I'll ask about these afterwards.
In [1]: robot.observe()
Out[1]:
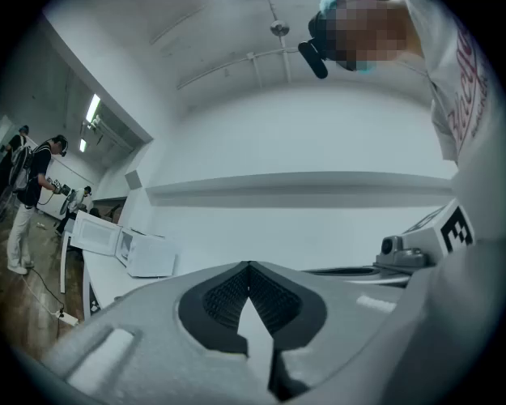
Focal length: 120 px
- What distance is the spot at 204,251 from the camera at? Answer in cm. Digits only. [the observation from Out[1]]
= 79.1
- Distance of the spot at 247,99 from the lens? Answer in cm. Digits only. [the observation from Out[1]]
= 127.1
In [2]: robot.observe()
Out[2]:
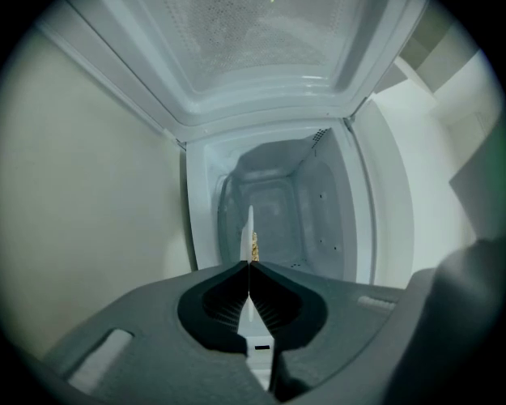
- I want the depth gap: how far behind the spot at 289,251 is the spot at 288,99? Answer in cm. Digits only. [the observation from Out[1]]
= 39.8
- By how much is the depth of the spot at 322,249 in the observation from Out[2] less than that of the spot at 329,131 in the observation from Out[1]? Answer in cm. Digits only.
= 46.6
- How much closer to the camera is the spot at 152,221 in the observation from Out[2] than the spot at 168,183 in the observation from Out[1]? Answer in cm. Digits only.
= 86.8
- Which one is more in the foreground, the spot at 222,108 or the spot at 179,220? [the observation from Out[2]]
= spot at 222,108
